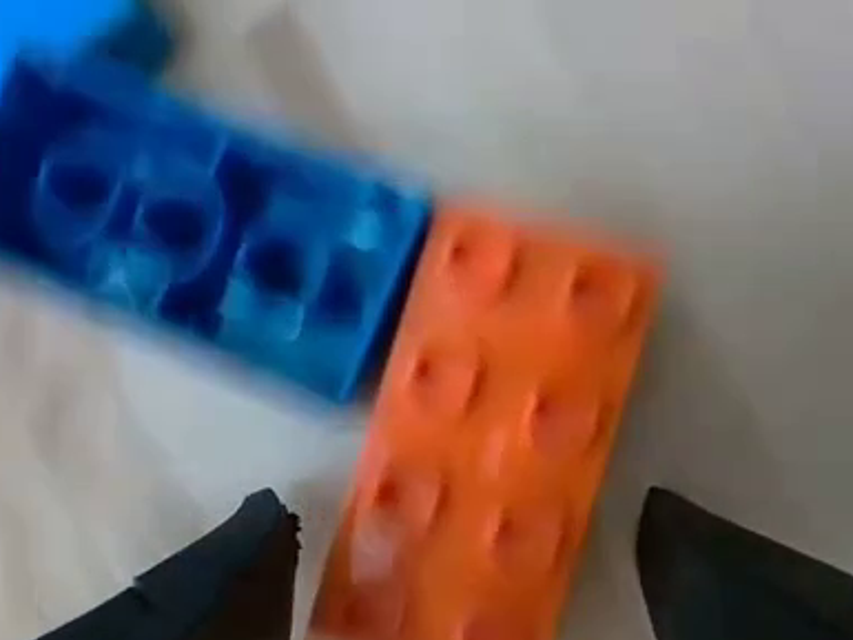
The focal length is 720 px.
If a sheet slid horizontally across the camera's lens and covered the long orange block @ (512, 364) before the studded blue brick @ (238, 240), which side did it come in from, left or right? Right
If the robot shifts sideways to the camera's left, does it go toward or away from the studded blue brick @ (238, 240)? Toward
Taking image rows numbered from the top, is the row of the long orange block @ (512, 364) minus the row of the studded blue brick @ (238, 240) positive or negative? Positive
